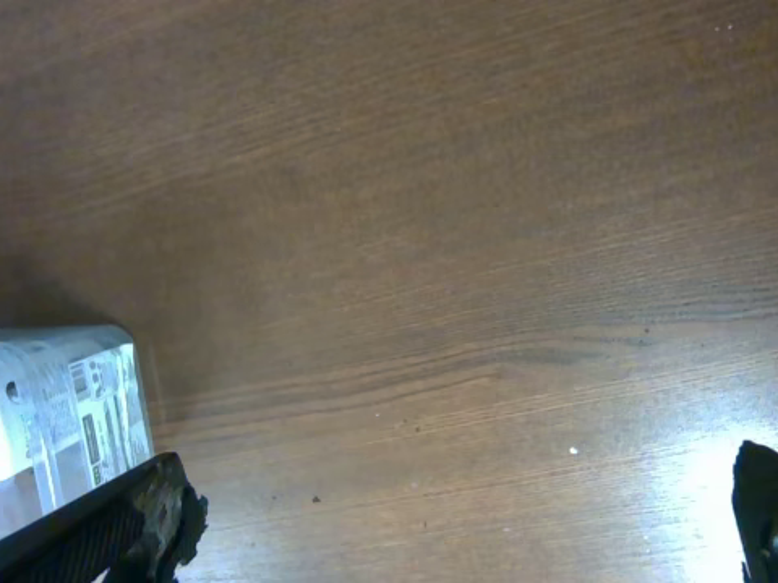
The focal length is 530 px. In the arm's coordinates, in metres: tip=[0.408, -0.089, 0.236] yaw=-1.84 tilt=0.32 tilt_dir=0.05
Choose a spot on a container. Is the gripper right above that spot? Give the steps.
Container: at (49, 379)
Going straight down, the gripper lands at: (480, 296)
Gap right in the picture ≈ -0.241 m
Gap up in the picture ≈ -0.044 m
Picture right, in the arm's axes = (cos(yaw), sin(yaw)) = (cos(-1.84), sin(-1.84)) = (-0.266, -0.964)
Picture up, in the arm's axes = (-sin(yaw), cos(yaw)) = (0.964, -0.266)
Move = gap right × picture right + gap up × picture up = -0.241 × (-0.266, -0.964) + (-0.044) × (0.964, -0.266) = (0.022, 0.244) m
Goal = tip + move = (0.408, -0.089) + (0.022, 0.244) = (0.430, 0.155) m
Distance to move = √(0.022² + 0.244²) = 0.245 m
Lined up (within 0.02 m)? 0.245 ≥ 0.02, so no
